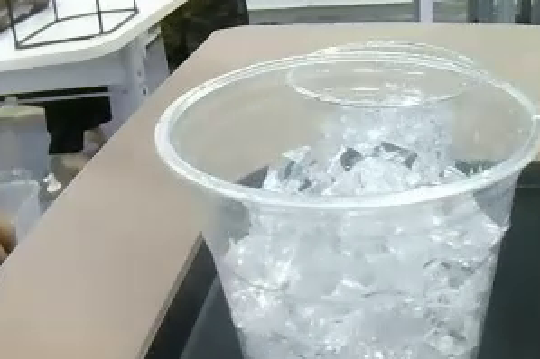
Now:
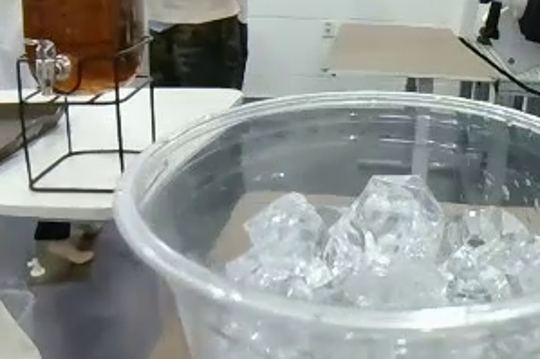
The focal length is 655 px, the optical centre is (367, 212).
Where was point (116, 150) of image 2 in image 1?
[95, 12]
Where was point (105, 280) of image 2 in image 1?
hidden
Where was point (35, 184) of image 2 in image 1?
[20, 44]
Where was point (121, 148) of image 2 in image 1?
[99, 10]
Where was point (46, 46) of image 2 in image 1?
out of view
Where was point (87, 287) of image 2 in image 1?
hidden
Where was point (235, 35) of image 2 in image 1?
out of view
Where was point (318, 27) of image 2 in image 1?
out of view
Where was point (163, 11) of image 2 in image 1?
out of view
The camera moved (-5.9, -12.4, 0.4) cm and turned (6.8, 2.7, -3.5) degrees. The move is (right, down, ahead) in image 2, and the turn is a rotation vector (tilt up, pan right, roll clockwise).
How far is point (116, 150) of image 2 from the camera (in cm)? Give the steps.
Match in image 1: (95, 12)
Lens distortion: too large to triangulate
Estimated depth ≈ 87.0 cm
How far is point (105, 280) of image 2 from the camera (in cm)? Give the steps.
Match in image 1: hidden, so can't triangulate
Estimated depth ≈ 207.7 cm
